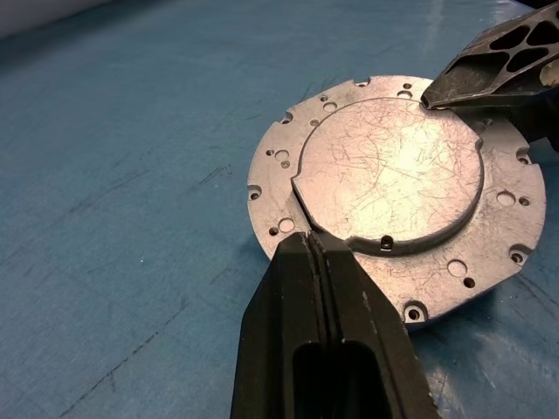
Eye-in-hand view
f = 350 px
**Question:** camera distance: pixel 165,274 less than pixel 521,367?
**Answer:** no

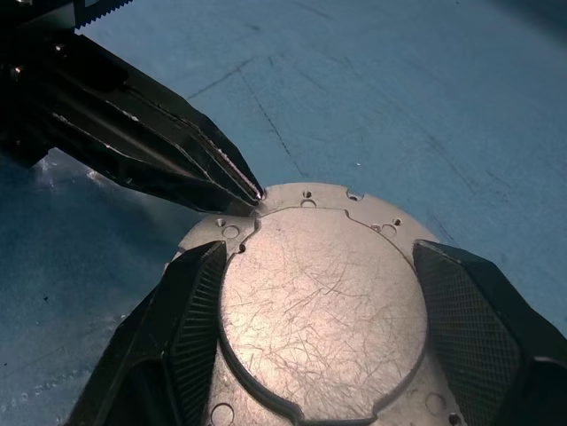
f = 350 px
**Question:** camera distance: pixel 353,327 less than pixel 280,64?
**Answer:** yes

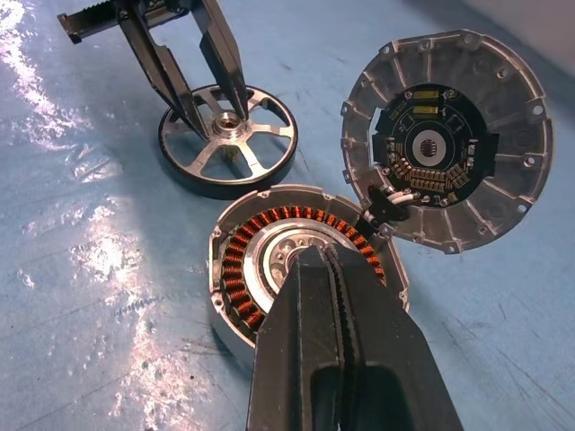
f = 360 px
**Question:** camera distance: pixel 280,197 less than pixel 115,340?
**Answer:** no

